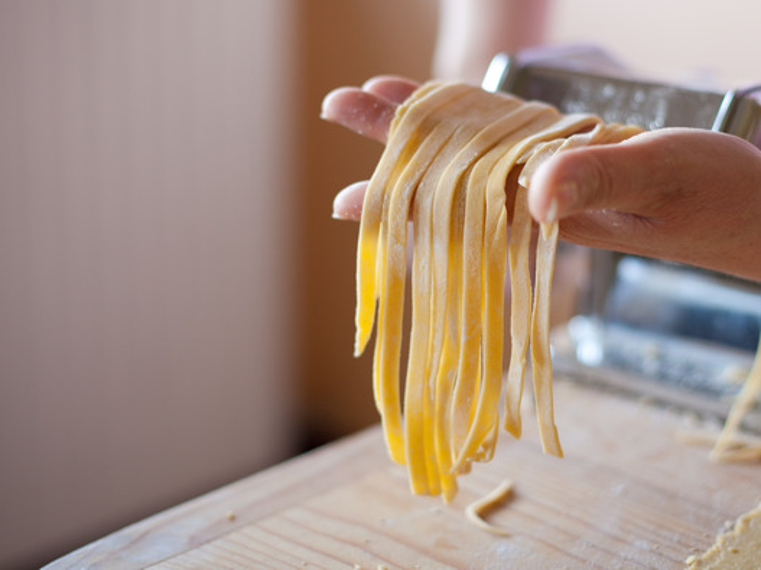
Between the metal pasta roller at (696,303) and the fresh pasta at (459,273), the object deeper in the scene is the metal pasta roller.
The z-distance from the camera to the point at (610,302) is 67.0 cm.
The fresh pasta at (459,273) lies at a distance from the metal pasta roller at (696,303) of about 21.8 cm.
Along the optical axis, the point at (615,358) is offset behind the point at (452,108) by 15.8 cm.
